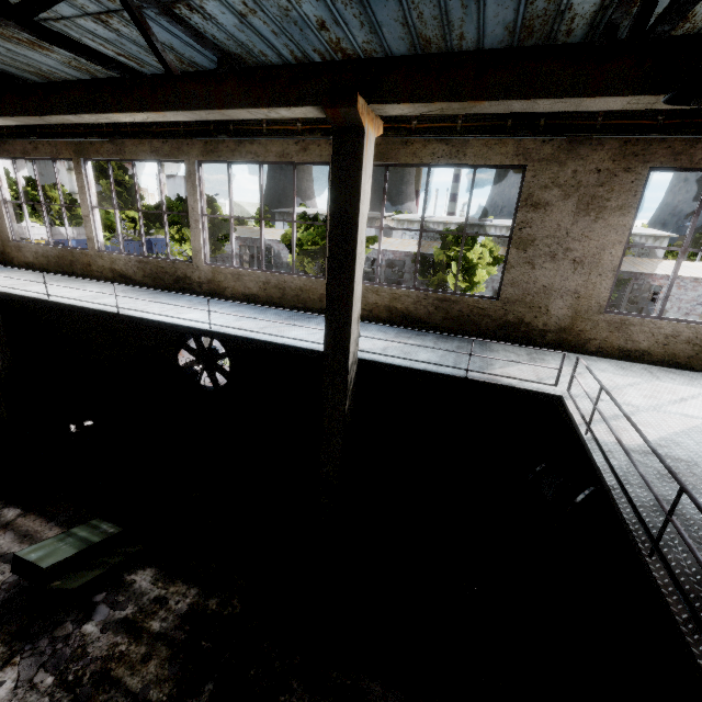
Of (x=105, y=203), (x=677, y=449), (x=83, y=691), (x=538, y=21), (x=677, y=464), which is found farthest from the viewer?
(x=105, y=203)

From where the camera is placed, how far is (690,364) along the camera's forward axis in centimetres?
683

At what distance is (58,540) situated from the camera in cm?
623

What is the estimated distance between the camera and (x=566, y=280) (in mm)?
7094

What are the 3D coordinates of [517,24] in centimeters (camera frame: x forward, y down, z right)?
(566, -526, 268)

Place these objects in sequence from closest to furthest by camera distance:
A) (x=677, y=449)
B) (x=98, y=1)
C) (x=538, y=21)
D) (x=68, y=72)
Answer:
(x=677, y=449), (x=538, y=21), (x=98, y=1), (x=68, y=72)

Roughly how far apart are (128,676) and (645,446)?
7629 millimetres

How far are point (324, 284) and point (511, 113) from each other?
16.8ft

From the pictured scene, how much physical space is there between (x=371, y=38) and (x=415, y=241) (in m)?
27.6

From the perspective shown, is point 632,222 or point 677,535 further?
point 632,222

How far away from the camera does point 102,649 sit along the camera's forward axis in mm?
5328

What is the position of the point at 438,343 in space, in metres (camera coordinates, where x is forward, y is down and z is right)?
(7.46, -0.15, 1.85)

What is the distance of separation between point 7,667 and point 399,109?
9589mm

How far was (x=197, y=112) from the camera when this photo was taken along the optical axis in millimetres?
5484

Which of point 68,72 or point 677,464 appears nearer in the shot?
point 677,464

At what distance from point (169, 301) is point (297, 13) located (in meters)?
6.88

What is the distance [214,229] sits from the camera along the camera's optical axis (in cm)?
2739

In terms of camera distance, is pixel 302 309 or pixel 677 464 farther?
pixel 302 309

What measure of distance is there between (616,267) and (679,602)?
621 centimetres

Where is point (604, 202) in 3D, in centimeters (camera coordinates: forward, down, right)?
(652, -276, 472)

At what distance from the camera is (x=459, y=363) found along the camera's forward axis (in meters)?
6.42

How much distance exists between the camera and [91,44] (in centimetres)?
743

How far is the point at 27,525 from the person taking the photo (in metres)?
7.28
